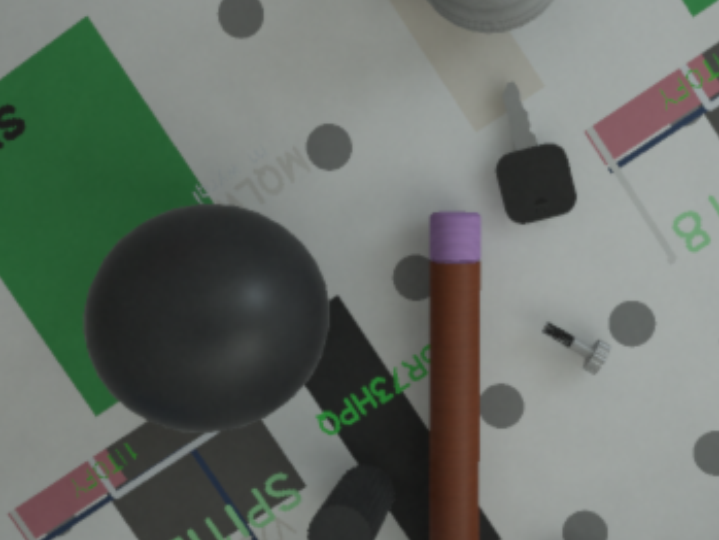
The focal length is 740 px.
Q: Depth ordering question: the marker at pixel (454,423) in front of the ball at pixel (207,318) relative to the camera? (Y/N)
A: N
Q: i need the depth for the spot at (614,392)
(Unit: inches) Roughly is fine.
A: ~8 in
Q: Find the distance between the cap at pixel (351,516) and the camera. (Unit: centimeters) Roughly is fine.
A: ~19 cm
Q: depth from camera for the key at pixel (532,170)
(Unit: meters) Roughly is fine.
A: ~0.20 m
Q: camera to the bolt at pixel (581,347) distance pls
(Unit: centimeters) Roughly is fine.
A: ~20 cm
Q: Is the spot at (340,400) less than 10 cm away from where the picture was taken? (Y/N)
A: N
